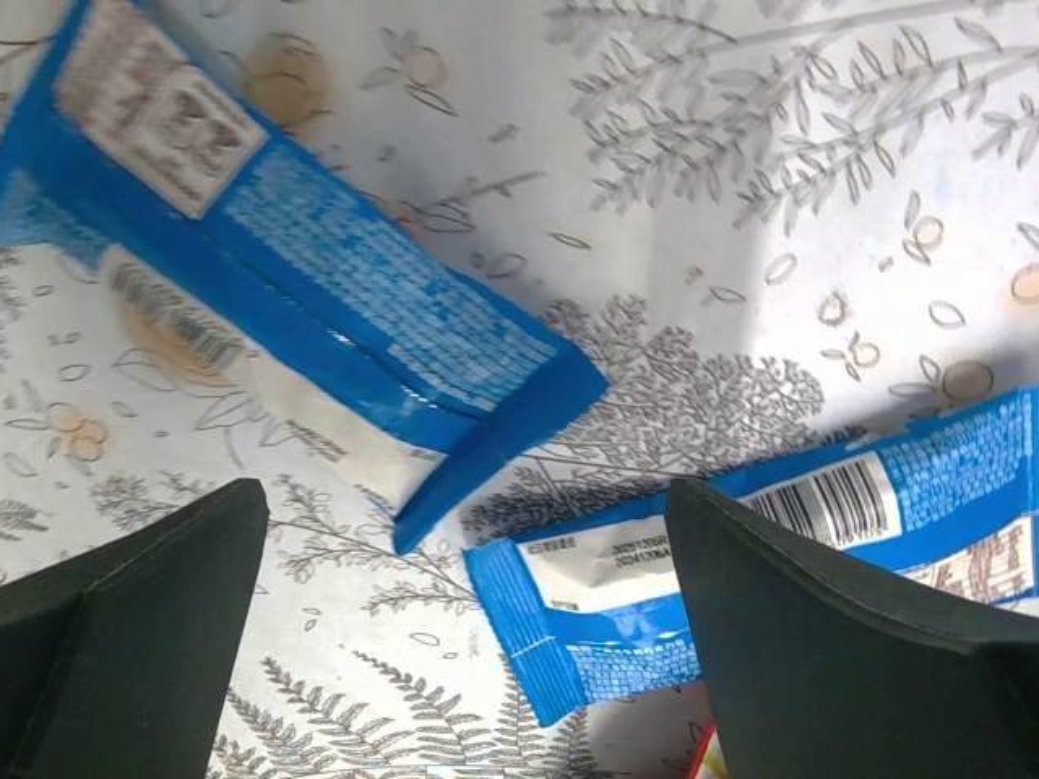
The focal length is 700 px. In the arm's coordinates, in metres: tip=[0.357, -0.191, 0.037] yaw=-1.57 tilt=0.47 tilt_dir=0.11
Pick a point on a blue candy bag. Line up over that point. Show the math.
Blue candy bag: at (267, 276)
Spot straight below the gripper: (472, 457)
Error right in the picture ≈ -0.040 m
Error up in the picture ≈ 0.044 m
Picture right, in the arm's axes = (cos(yaw), sin(yaw)) = (cos(-1.57), sin(-1.57)) = (0.001, -1.000)
Picture up, in the arm's axes = (-sin(yaw), cos(yaw)) = (1.000, 0.001)
Move = error right · picture right + error up · picture up = -0.040 · (0.001, -1.000) + 0.044 · (1.000, 0.001) = (0.044, 0.040) m
Goal = tip + move = (0.357, -0.191) + (0.044, 0.040) = (0.401, -0.151) m
Length of the move = √(0.044² + 0.040²) = 0.059 m
Lined up before the move (within 0.02 m)? 0.059 ≥ 0.02, so no
